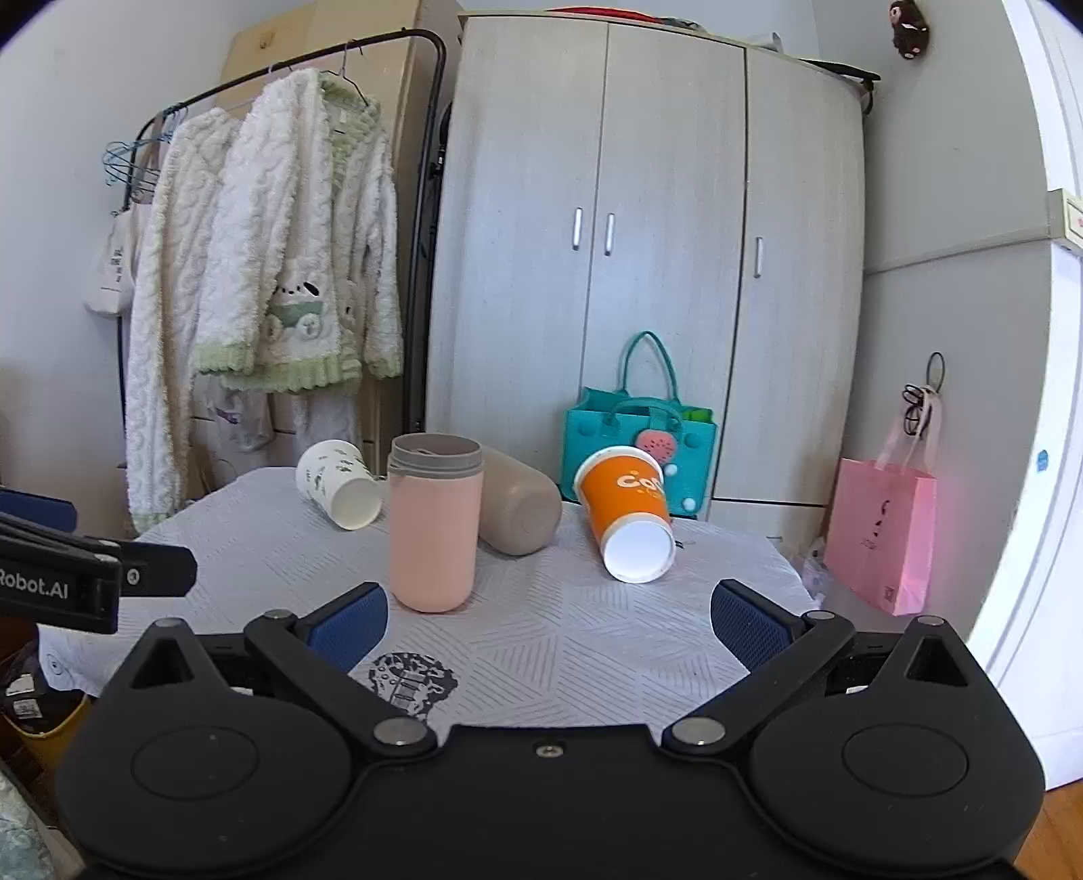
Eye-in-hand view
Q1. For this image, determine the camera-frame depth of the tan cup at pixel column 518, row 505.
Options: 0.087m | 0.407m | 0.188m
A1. 0.407m

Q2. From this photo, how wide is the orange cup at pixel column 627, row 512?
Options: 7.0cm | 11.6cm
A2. 7.0cm

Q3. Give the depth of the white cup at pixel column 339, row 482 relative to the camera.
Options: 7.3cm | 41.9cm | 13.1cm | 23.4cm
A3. 41.9cm

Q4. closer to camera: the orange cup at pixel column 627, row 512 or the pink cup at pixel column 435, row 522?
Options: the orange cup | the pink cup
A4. the pink cup

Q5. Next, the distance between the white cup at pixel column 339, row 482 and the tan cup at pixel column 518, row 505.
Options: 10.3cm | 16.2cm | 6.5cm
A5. 16.2cm

